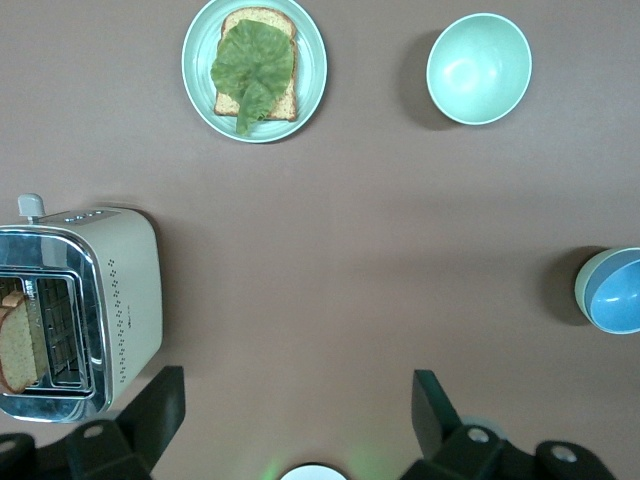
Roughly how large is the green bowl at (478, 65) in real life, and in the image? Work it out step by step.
True span ≈ 13.5 cm
Edges: (442, 32), (515, 105)
Apparent span = sqrt((515 - 442)^2 + (105 - 32)^2) = 103 px
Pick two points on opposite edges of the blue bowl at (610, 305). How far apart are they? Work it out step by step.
True span ≈ 12.1 cm
Edges: (607, 250), (607, 331)
Apparent span = 331 - 250 = 81 px
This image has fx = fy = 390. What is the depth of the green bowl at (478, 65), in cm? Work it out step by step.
Depth = focal length * true span / apparent span = 390 * 13.5 / 103 = 51.1 cm
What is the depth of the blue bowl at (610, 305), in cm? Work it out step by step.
Depth = focal length * true span / apparent span = 390 * 12.1 / 81 = 58.3 cm
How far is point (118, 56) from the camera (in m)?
0.55
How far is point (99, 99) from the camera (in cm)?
56.4
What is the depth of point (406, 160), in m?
0.58
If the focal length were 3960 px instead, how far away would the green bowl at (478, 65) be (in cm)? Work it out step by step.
Depth = focal length * true span / apparent span = 3960 * 13.5 / 103 = 519.0 cm
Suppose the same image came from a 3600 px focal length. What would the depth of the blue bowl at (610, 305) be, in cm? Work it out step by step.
Depth = focal length * true span / apparent span = 3600 * 12.1 / 81 = 537.8 cm
